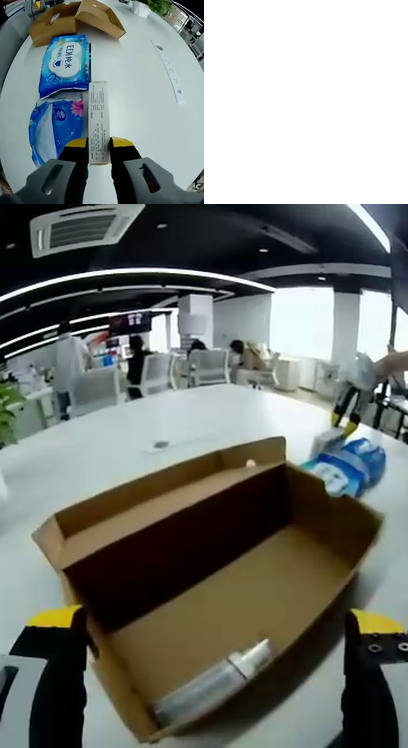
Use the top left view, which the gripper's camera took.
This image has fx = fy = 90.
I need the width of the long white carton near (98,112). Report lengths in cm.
2.9 cm.
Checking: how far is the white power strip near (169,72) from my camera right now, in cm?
25.6 cm.
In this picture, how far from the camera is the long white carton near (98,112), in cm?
13.1 cm.
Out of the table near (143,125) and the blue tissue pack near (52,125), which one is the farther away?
The table.
